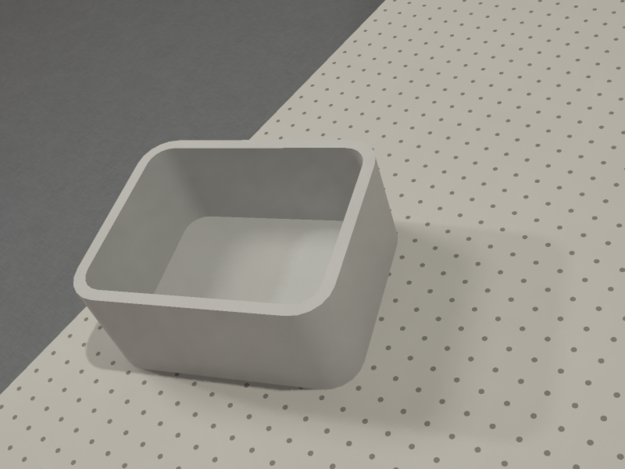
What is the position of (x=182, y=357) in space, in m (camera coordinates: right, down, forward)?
(-0.047, 0.044, 0.294)

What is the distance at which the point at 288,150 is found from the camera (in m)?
0.308

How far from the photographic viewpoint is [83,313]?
1.113 ft

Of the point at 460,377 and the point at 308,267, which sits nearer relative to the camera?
the point at 460,377

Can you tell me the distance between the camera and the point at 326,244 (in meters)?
0.325

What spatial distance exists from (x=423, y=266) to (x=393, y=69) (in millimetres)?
126

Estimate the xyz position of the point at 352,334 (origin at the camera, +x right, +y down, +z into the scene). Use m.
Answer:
(0.013, 0.033, 0.274)

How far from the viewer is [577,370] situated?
0.263 m

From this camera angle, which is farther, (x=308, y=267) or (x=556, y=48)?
(x=556, y=48)

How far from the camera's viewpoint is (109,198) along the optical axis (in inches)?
61.98

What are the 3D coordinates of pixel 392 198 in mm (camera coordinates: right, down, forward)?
(33, -15, 337)

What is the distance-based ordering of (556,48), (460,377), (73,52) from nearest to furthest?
(460,377), (556,48), (73,52)

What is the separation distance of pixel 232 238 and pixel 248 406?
80 mm

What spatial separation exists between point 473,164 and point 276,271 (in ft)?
0.304

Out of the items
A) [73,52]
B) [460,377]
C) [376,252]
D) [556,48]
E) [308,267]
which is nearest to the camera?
[460,377]

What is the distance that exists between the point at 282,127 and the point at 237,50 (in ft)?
4.824

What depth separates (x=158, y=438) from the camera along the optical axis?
0.945ft

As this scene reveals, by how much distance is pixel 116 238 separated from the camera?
1.007 feet

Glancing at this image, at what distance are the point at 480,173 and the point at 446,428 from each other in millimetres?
115

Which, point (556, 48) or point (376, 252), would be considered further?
point (556, 48)

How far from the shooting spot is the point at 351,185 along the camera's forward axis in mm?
314

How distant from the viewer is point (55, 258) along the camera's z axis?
149.8 cm

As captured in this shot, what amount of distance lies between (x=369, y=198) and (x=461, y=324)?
0.054m
